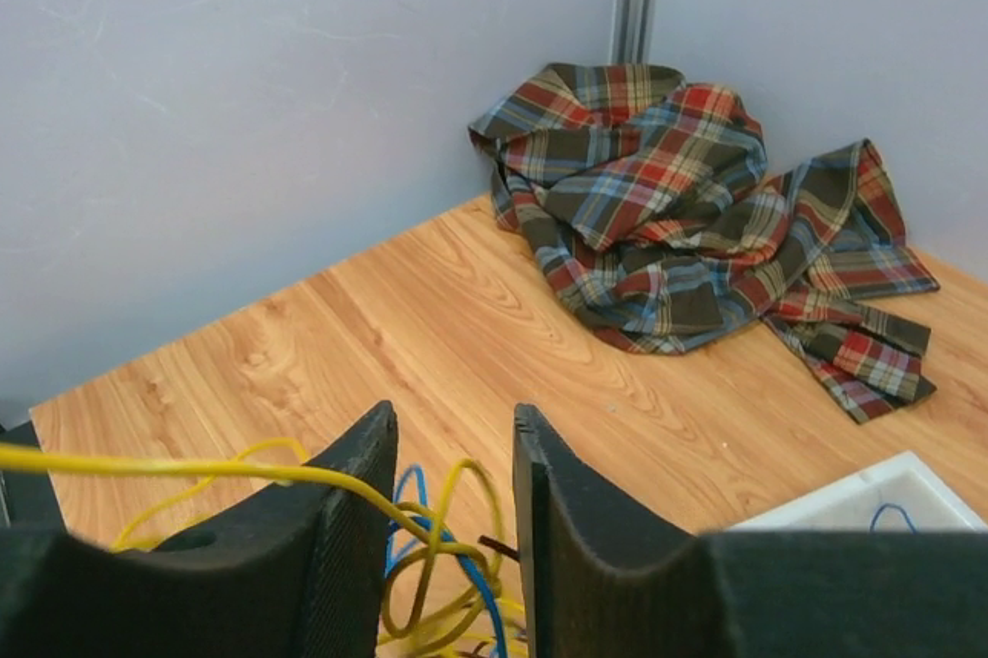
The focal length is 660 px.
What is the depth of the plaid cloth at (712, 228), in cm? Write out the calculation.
Actual size ~ 40.1 cm
Edges: (495, 161), (918, 292)
Size in pixels = sqrt((918 - 495)**2 + (292 - 161)**2) = 443 px
Distance from the camera = focal length * actual size / size in pixels = 660 * 40.1 / 443 = 59.7 cm
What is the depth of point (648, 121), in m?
0.646
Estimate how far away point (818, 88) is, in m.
0.606
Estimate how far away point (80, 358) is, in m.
0.575
